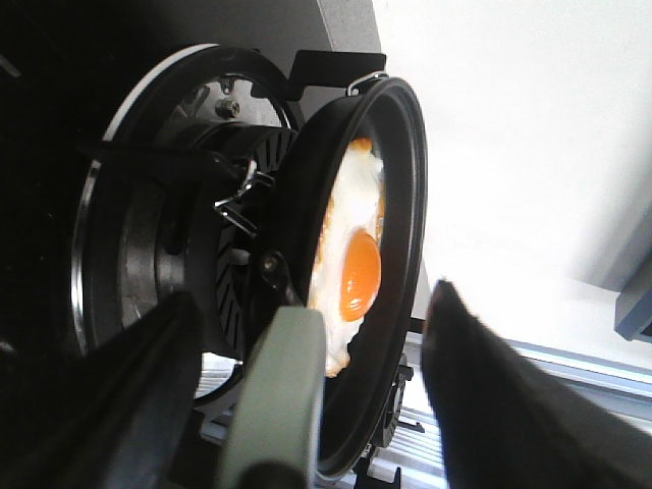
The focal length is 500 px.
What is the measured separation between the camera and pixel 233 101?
0.228 m

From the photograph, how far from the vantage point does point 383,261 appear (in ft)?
0.943

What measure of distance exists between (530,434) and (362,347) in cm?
20.4

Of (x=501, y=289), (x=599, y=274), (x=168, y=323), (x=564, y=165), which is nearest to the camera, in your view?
(x=168, y=323)

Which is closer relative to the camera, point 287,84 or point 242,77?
point 242,77

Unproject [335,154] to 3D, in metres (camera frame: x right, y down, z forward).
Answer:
(0.003, -0.022, 0.161)

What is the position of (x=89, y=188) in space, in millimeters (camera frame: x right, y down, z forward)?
(-78, -11, 164)

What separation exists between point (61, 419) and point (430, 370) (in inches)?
2.89

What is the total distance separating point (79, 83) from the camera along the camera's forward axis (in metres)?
0.168

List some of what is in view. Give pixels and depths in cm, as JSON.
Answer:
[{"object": "fried egg", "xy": [350, 255], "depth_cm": 22.5}]

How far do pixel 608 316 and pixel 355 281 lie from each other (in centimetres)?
77.1

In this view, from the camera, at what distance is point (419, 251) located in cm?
29.0

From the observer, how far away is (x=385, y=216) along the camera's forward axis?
27.9 centimetres

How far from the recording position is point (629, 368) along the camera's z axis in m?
1.047

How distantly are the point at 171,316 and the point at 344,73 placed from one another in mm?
177

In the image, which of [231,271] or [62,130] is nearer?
[62,130]

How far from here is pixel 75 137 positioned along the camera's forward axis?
169 mm

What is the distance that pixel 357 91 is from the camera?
244 mm
